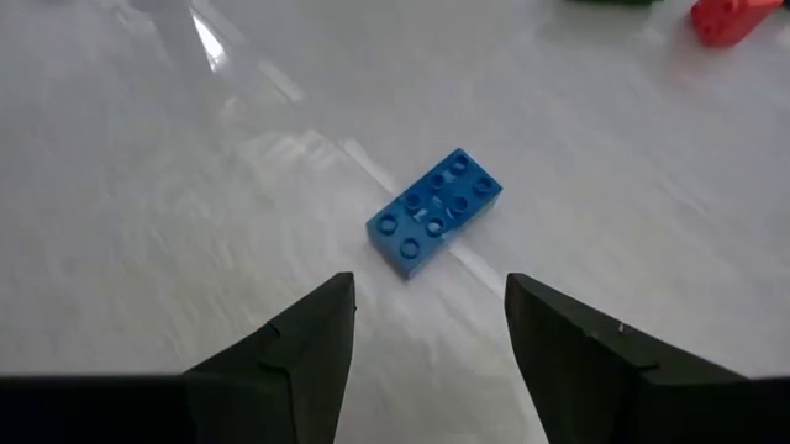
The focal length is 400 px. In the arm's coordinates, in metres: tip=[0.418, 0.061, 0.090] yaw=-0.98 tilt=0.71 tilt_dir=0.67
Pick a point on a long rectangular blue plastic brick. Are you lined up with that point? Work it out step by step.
Long rectangular blue plastic brick: at (435, 225)
Spot straight below the gripper: (430, 326)
Gap right in the image ≈ 0.003 m
Gap up in the image ≈ 0.046 m
Image right, in the arm's axes = (cos(yaw), sin(yaw)) = (cos(-0.98), sin(-0.98)) = (0.557, -0.830)
Image up, in the arm's axes = (-sin(yaw), cos(yaw)) = (0.830, 0.557)
Move = gap right × image right + gap up × image up = 0.003 × (0.557, -0.830) + 0.046 × (0.830, 0.557) = (0.040, 0.023) m
Goal = tip + move = (0.418, 0.061) + (0.040, 0.023) = (0.458, 0.084) m
Length of the move = √(0.040² + 0.023²) = 0.046 m
Lined up (within 0.02 m)? 0.046 ≥ 0.02, so no
